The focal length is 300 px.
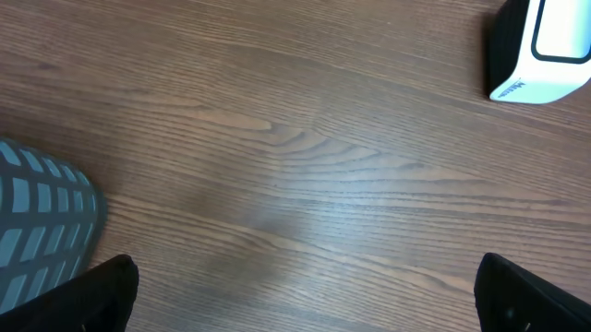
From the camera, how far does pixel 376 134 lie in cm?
36.0

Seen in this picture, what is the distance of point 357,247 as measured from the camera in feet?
1.11

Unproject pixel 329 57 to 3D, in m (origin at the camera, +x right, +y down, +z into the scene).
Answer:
(0.039, -0.136, 0.371)

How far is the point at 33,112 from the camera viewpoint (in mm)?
333

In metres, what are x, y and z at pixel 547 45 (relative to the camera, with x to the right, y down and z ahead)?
(0.267, -0.130, 0.317)

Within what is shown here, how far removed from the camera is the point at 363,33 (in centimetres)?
37.9

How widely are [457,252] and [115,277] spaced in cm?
36.1

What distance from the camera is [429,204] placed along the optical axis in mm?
352

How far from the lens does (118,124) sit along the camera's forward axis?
338mm

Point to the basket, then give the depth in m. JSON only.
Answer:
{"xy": [42, 221], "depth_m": 0.207}

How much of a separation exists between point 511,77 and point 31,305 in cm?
41.8

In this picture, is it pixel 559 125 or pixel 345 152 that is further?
pixel 559 125

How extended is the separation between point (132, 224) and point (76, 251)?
0.207 feet

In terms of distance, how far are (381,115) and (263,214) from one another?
0.603ft

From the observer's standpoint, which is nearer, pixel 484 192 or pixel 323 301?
pixel 323 301

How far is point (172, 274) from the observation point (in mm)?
319

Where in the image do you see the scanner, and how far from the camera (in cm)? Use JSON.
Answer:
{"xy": [545, 46], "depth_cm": 31.7}

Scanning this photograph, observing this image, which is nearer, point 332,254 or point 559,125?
point 332,254

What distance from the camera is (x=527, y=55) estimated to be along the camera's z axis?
318 millimetres
